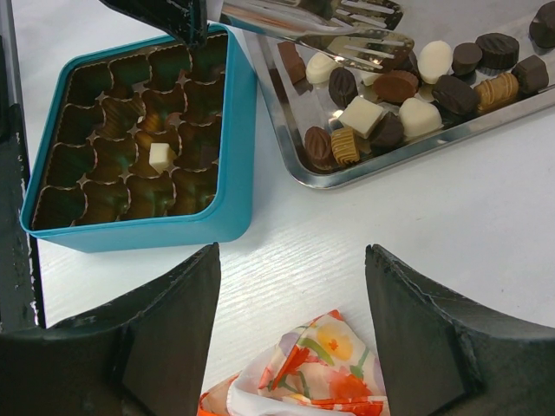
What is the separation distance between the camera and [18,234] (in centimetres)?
39.5

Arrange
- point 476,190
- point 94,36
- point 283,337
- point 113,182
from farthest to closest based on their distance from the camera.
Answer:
point 94,36, point 113,182, point 476,190, point 283,337

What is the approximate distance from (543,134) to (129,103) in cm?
35.3

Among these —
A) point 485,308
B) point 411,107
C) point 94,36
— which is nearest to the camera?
point 485,308

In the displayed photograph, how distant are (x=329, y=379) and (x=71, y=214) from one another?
26.4 centimetres

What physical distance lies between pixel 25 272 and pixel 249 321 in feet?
0.79

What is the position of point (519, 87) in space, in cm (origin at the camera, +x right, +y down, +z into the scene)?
(18.8, -9.4, 28.1)

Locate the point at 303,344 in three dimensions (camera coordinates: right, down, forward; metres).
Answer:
(0.018, 0.090, 0.245)

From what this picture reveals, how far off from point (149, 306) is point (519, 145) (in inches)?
11.45

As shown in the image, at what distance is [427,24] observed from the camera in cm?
33.3

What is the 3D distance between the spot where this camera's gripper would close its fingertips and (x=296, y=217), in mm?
159

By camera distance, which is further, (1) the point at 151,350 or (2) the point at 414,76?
(2) the point at 414,76

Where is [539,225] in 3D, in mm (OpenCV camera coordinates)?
(182, 12, 250)

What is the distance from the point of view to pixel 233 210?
0.949 feet

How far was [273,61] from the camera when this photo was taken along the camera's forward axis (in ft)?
1.22

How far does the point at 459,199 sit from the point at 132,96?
31.7 cm

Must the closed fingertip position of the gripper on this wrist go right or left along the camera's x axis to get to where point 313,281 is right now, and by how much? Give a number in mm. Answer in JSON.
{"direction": "right", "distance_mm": 22}

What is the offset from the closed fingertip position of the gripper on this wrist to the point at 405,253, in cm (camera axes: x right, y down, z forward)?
(8.9, 1.6, 12.2)

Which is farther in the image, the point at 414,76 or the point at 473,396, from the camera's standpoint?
the point at 414,76

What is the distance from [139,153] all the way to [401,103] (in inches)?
9.03

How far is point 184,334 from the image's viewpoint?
101 millimetres

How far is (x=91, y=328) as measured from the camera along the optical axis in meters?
0.07

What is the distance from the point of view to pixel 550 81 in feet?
0.92

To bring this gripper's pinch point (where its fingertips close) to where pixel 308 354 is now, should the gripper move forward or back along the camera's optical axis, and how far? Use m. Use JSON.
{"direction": "forward", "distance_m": 0.099}

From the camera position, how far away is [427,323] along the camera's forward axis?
7.7cm

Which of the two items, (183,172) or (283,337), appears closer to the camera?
(283,337)

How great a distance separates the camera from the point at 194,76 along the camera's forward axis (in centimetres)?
34.7
